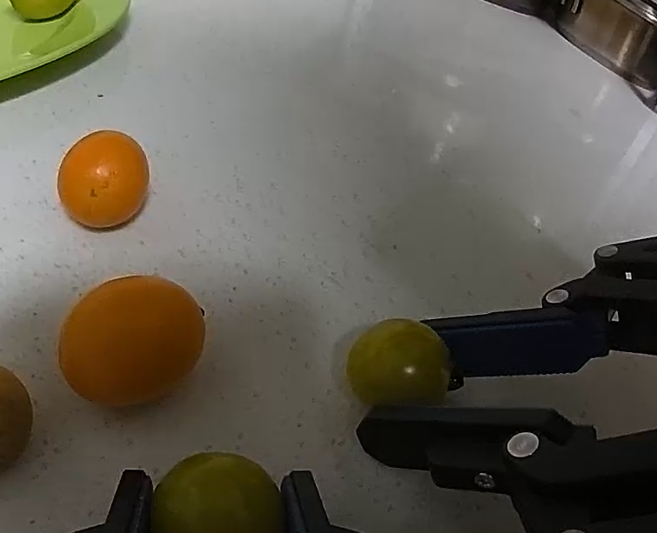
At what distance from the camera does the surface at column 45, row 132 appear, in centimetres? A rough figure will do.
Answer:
It's roughly 20 cm from the lens.
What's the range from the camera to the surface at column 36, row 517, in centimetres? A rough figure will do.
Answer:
I'd say 10 cm.
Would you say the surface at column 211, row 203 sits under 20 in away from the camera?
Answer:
yes
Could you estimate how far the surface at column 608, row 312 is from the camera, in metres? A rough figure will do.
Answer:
Close to 0.13 m.
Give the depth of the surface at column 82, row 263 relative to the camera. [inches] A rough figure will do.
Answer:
I'd say 6 in.
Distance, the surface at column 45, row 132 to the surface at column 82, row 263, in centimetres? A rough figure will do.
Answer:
They're about 8 cm apart.
